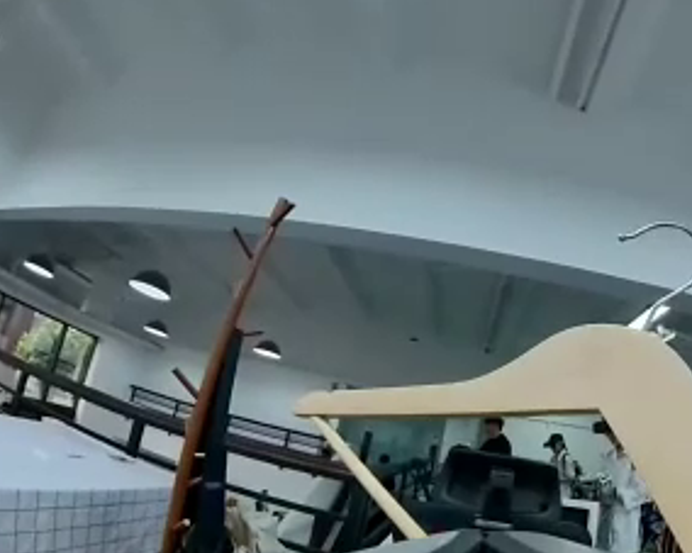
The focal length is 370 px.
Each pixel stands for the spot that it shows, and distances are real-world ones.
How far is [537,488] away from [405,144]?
2004 mm

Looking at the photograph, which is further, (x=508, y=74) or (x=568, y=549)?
(x=508, y=74)

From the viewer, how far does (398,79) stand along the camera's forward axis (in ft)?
8.100

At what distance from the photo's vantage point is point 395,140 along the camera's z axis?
7.393 ft

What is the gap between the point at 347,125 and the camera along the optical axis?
7.884ft

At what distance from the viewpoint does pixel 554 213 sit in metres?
1.769

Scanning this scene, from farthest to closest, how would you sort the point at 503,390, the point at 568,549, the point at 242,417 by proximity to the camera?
1. the point at 242,417
2. the point at 503,390
3. the point at 568,549

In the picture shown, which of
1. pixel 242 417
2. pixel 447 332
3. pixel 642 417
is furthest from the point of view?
pixel 242 417

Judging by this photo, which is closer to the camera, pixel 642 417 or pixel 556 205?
pixel 642 417

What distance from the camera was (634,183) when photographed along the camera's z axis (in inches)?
68.50

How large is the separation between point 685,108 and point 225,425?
2.949 meters

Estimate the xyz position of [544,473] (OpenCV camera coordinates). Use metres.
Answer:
(0.466, 0.482, 0.719)

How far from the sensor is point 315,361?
6.345m

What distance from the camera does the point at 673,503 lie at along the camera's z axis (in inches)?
3.34

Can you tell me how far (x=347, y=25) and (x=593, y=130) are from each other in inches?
69.28

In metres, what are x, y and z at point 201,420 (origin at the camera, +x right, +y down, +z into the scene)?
(-0.359, 0.323, 0.860)

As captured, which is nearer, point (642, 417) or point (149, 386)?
point (642, 417)

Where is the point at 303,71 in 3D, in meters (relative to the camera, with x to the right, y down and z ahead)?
(-0.368, -1.485, 2.721)

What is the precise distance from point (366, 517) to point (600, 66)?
2.689 metres

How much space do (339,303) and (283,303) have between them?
1133 millimetres

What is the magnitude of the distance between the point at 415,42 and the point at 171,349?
22.825 feet

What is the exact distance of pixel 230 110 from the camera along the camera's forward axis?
2765 mm

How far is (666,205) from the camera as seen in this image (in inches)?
64.01
